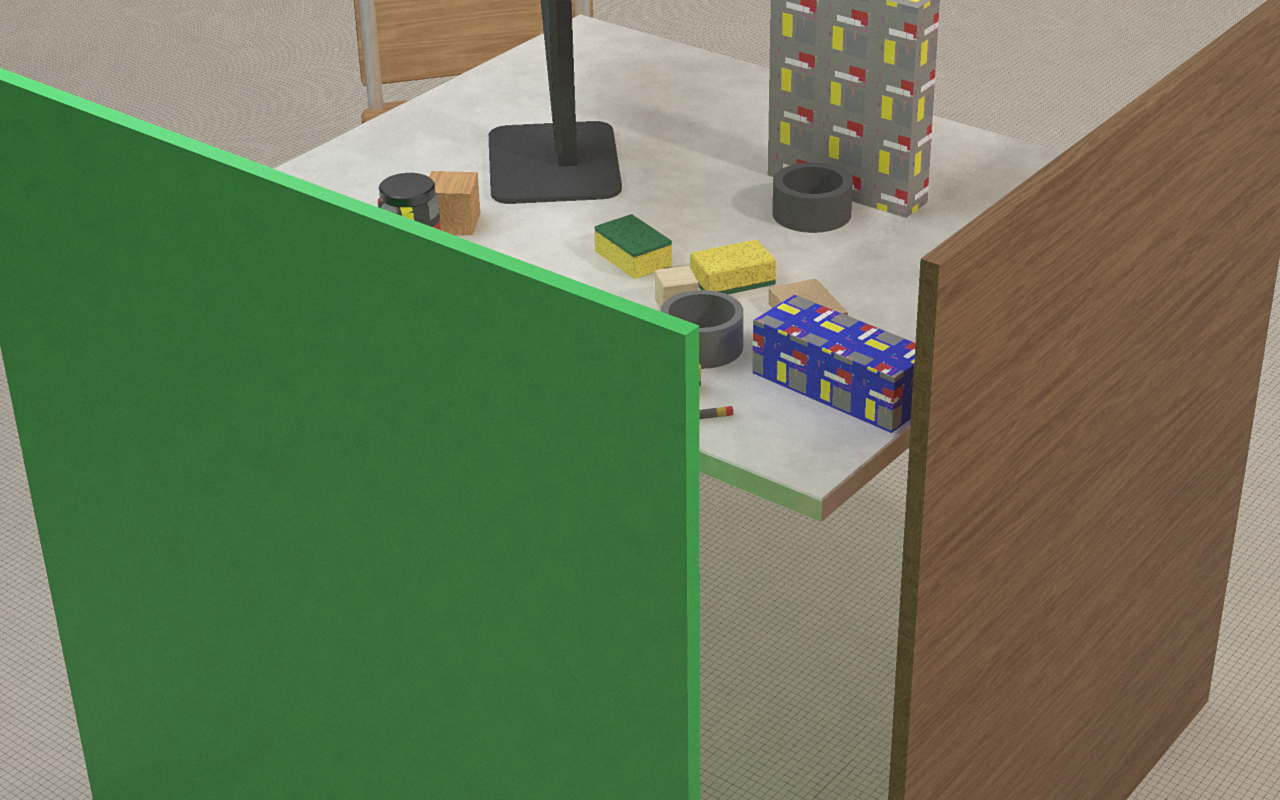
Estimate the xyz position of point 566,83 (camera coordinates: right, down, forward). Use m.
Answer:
(-0.094, -0.406, 2.780)

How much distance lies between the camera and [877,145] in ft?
8.863

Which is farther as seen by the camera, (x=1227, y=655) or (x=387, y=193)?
(x=1227, y=655)

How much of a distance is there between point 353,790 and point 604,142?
3.031 feet

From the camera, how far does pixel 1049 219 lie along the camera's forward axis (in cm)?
213.5

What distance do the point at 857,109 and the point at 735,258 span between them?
0.278 m

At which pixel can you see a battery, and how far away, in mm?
[716,412], 2337 mm

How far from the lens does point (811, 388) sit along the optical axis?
2.364m

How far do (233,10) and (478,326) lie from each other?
362.5 cm

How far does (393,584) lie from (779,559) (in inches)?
48.96

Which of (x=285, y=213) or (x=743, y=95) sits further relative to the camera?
(x=743, y=95)

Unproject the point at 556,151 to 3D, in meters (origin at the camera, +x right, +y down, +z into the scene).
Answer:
(-0.099, -0.294, 2.561)

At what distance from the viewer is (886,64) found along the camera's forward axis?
2.638 meters

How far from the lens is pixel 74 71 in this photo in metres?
5.135

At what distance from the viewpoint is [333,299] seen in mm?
2160

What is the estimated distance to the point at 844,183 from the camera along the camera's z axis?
270.4cm

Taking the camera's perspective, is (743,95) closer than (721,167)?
No

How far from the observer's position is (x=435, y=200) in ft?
8.524
